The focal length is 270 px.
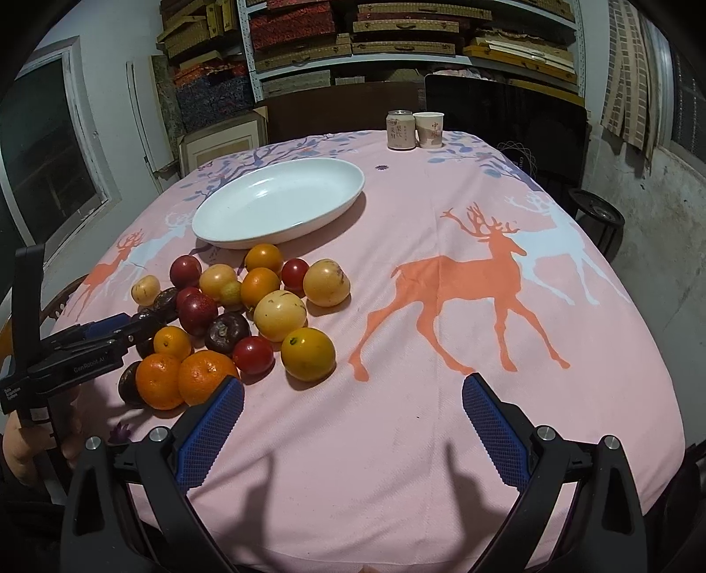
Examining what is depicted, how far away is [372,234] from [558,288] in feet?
0.696

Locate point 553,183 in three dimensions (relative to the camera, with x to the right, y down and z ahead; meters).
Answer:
(1.167, -0.689, 1.167)

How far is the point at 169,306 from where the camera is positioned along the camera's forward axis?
0.778 feet

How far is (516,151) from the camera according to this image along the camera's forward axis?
110.0 centimetres

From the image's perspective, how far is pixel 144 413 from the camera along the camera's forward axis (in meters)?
0.165

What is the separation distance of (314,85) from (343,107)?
0.226m

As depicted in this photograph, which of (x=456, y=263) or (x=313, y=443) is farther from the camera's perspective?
(x=456, y=263)

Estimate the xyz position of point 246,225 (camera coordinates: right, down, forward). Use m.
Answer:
(-0.150, -0.104, 0.348)

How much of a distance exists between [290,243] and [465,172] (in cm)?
32.9

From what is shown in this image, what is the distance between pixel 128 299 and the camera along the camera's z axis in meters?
0.276

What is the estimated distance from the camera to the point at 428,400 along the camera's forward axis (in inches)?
6.45

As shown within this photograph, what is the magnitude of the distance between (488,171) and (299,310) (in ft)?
1.332

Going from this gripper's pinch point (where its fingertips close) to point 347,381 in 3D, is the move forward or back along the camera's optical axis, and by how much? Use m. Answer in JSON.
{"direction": "forward", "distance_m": 0.050}

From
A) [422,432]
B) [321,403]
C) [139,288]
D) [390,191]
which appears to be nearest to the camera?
[422,432]

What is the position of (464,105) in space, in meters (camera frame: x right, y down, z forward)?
(0.544, -0.966, 1.009)

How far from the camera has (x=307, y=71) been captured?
1061 millimetres

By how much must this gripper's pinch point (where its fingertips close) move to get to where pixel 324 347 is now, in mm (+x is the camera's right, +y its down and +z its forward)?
(-21, -6, 47)

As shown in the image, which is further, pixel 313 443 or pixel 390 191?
pixel 390 191

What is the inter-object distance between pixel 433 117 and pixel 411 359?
21.40 inches

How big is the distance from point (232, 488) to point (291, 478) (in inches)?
1.59

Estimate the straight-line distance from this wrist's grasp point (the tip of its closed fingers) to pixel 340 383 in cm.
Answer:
5.5

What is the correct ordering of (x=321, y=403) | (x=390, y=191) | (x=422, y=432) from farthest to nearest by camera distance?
(x=390, y=191), (x=321, y=403), (x=422, y=432)

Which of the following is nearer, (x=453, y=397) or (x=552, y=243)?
(x=453, y=397)

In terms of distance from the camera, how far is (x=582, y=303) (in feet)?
0.632

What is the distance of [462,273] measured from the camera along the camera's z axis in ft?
0.812

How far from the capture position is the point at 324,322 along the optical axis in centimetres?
22.1

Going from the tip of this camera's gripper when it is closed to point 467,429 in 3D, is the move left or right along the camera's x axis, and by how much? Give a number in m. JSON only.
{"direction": "right", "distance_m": 0.069}
